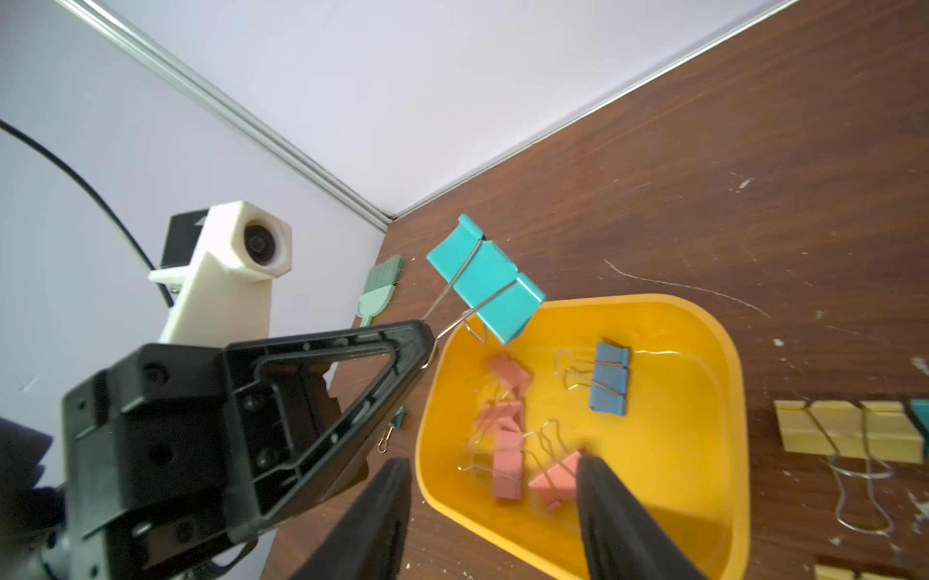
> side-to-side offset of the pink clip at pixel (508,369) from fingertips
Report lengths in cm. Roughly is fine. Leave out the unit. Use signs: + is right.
3
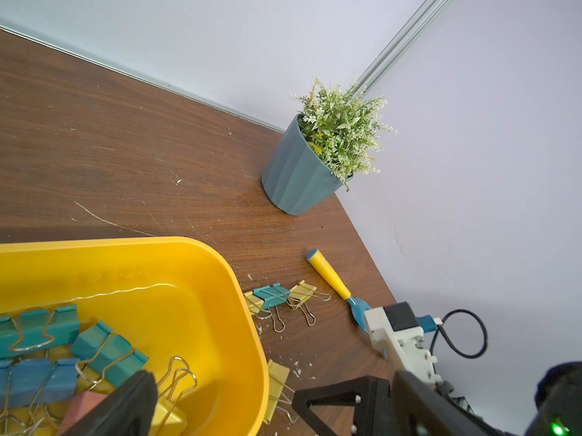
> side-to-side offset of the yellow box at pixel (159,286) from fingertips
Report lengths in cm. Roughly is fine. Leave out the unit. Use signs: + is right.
-11
